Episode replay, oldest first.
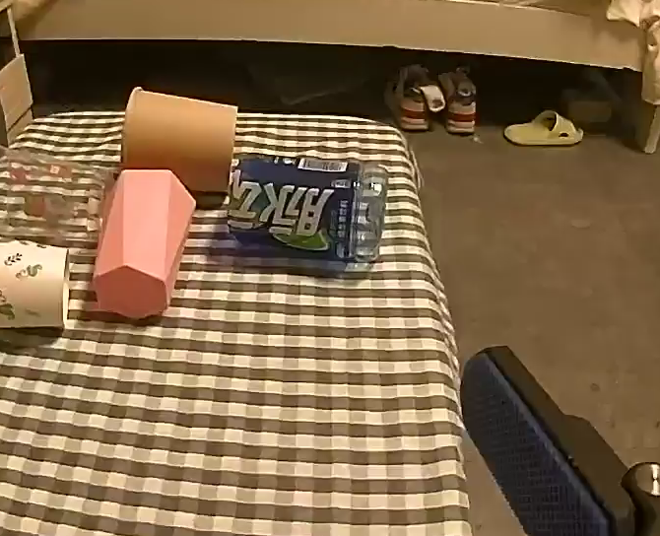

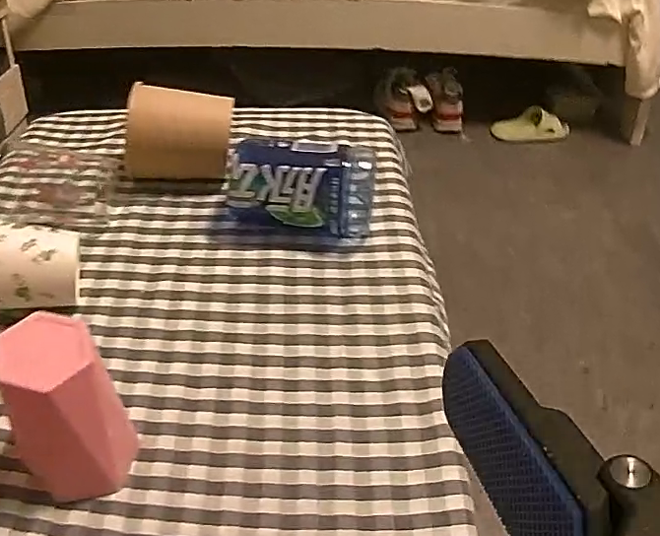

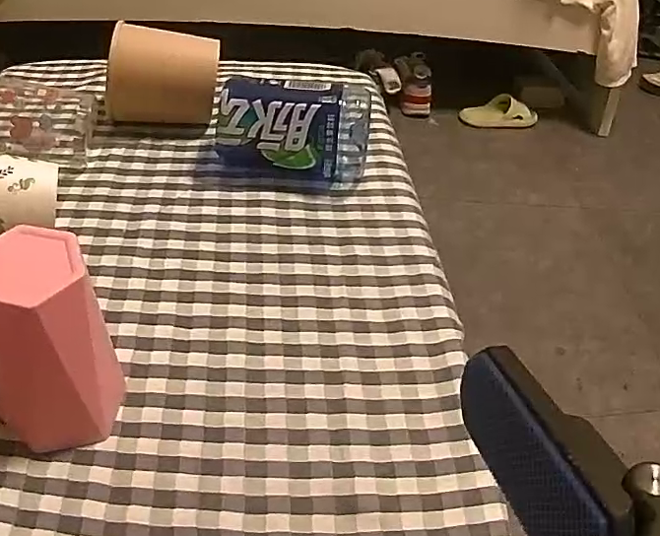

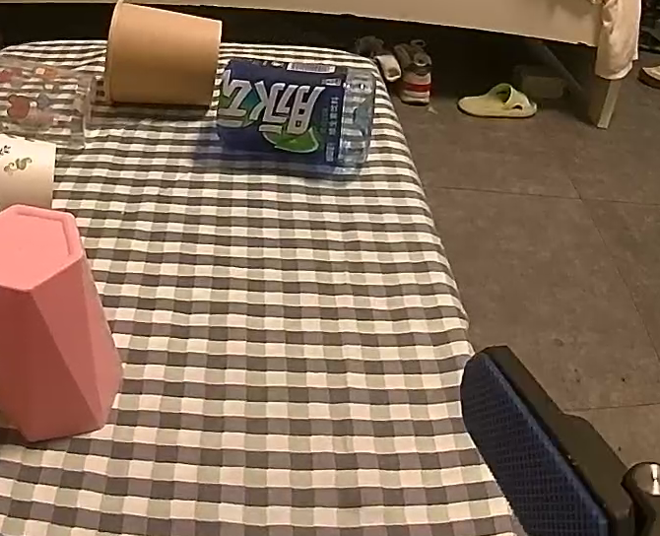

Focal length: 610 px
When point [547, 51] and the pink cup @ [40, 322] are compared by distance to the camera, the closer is the pink cup @ [40, 322].
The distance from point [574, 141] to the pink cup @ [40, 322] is 1.640 metres.
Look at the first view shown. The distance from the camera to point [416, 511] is 0.308 metres.
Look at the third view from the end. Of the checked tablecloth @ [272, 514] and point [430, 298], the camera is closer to the checked tablecloth @ [272, 514].
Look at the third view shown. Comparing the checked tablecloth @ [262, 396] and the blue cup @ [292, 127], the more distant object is the blue cup.
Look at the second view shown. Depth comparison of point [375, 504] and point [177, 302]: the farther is point [177, 302].
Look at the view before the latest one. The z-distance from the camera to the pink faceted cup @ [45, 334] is 0.216 metres.
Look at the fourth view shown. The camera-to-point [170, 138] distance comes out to 0.447 metres.
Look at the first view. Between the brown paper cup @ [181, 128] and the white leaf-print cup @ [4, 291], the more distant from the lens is the brown paper cup.
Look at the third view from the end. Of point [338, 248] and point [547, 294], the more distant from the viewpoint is point [547, 294].
